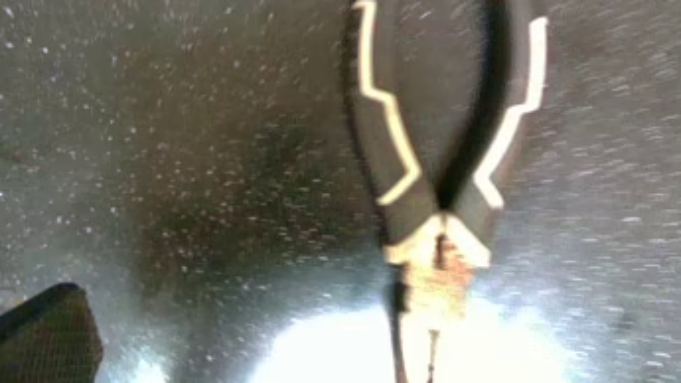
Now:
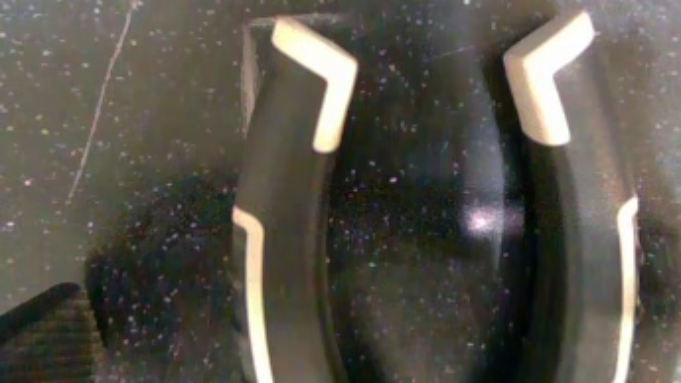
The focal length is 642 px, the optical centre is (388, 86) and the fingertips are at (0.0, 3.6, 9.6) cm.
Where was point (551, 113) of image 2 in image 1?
out of view
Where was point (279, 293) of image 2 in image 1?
[379, 36]
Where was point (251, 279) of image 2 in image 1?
[365, 28]
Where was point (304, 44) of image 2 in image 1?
out of view
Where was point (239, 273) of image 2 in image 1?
[356, 28]
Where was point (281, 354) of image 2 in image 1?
[376, 66]
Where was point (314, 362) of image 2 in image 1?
[390, 74]
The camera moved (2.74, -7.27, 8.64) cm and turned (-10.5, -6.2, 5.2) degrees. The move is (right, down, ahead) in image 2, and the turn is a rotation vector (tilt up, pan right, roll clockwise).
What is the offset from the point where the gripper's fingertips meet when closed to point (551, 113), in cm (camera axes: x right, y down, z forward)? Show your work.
In image 1: out of view, so can't triangulate
Depth by eye ≈ 8.3 cm
Right of the camera = (x - centre x) × depth / focal length = (551 - 388) × 8.3 / 642 = 2.1 cm
Down from the camera = (y - centre y) × depth / focal length = (113 - 86) × 8.3 / 642 = 0.3 cm
From the fingertips = (right, down, depth) - fingertips = (2.1, 0.3, 8.3) - (0.0, 3.6, 9.6) = (2.1, -3.3, -1.3) cm
Is that point where the fingertips would close? no
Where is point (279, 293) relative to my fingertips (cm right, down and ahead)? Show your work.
In image 1: (379, 36)
Lens distortion: small
Without the rotation = (379, 36) rotated by (10.5, 6.2, -5.2) degrees = (439, -88)
Shift in y = -88 - 293 = -381 px
Pixels from centre = -88 - 86 = -174 px
Depth = (focal length × move down - pixels from centre × move ahead) / shift = (642 × (-7.27) - (-174) × 8.64) / (-381) = (-4667.34 - (-1503.36)) / (-381) = -3163.98 / (-381) = 8.3 cm
Right of the camera = (x - centre x) × depth / focal length = (279 - 388) × 8.3 / 642 = -1.4 cm
Down from the camera = (y - centre y) × depth / focal length = (293 - 86) × 8.3 / 642 = 2.7 cm
From the fingertips = (right, down, depth) - fingertips = (-1.4, 2.7, 8.3) - (0.0, 3.6, 9.6) = (-1.4, -0.9, -1.3) cm
Is that point where the fingertips would close? maybe
